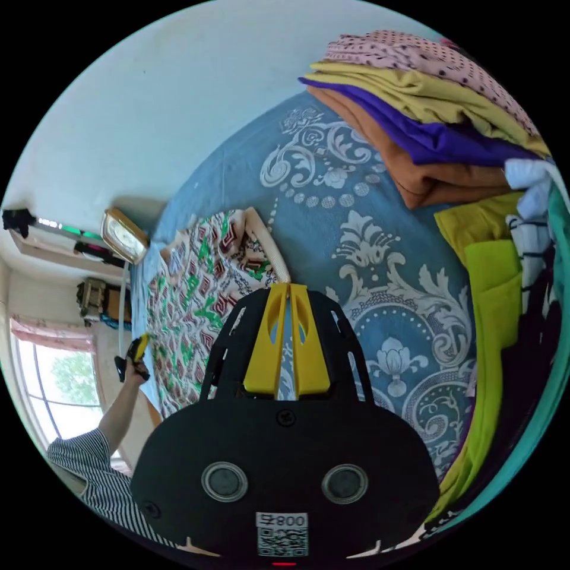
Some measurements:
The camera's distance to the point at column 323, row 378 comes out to 6 centimeters.
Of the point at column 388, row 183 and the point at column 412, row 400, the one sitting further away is the point at column 388, row 183.
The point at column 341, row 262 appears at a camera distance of 23 centimeters.
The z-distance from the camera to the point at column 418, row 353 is 16 centimeters.
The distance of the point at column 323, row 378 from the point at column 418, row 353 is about 18 centimeters.
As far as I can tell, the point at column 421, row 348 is 16 centimeters from the camera.
